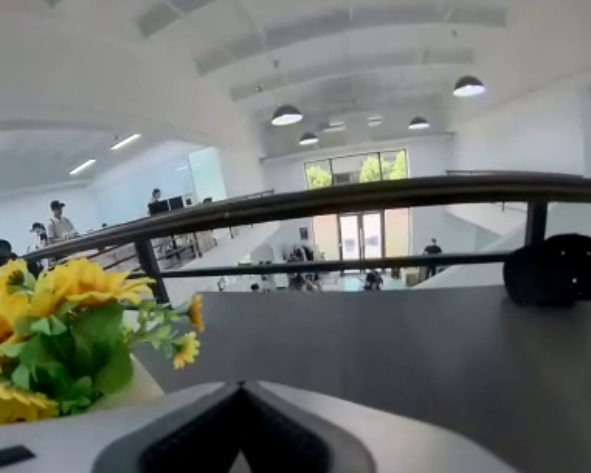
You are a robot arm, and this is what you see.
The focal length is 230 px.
Which is the closer of the two, the spot at 252,126 or the spot at 354,369?
the spot at 354,369
How far off is the spot at 87,123 from whoever took this picture?
about 1.81m
Tell me the distance between the spot at 433,92 and the spot at 354,369.
about 7.66m
Next, the distance between the spot at 87,123 and the spot at 270,109.
about 5.13m
Length of the straight line joining the spot at 340,224 and the spot at 390,296?
about 7.17m
Find the distance between the spot at 433,92 and the camera.
about 5.71m
What's the distance from my viewpoint to the spot at 390,296?
about 0.57m
Tell me the distance from the camera to the spot at 270,109.
about 6.17m
